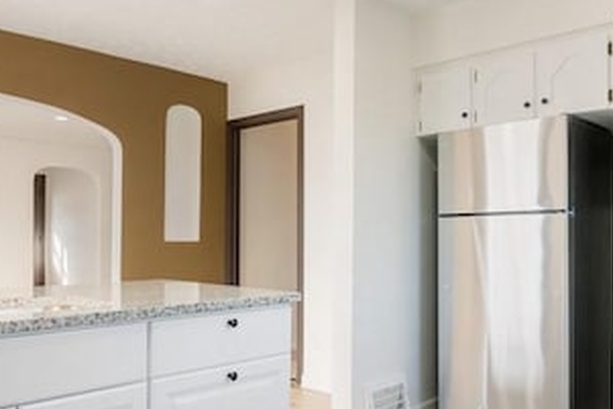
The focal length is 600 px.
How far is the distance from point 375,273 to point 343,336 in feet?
1.33

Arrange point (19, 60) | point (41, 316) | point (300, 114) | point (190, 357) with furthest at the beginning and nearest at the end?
1. point (300, 114)
2. point (19, 60)
3. point (190, 357)
4. point (41, 316)

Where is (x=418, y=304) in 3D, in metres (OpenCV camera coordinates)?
(0.69, 0.63, 3.74)

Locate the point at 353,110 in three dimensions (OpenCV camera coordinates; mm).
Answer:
(252, -512, 3365)

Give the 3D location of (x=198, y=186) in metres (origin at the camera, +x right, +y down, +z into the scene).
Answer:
(-0.91, -0.14, 4.96)

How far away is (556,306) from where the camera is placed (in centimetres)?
310

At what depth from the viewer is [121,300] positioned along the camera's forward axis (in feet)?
6.54

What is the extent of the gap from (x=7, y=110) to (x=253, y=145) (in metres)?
2.21

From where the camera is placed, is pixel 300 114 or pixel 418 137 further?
pixel 300 114

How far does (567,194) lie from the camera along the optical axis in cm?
310

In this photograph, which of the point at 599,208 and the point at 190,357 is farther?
the point at 599,208

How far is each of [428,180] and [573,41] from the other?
44.5 inches

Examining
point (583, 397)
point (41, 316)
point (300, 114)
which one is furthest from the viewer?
point (300, 114)

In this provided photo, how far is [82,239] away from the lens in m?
7.36

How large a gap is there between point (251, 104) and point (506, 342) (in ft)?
9.24

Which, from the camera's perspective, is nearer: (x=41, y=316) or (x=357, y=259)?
(x=41, y=316)

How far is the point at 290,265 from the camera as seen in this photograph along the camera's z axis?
522 cm

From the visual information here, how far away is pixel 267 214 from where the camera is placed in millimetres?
5295

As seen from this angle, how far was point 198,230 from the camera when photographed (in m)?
4.91

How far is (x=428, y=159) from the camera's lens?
3862mm

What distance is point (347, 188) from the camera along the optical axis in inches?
132

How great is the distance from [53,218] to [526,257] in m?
6.31

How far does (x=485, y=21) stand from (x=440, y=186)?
958 millimetres
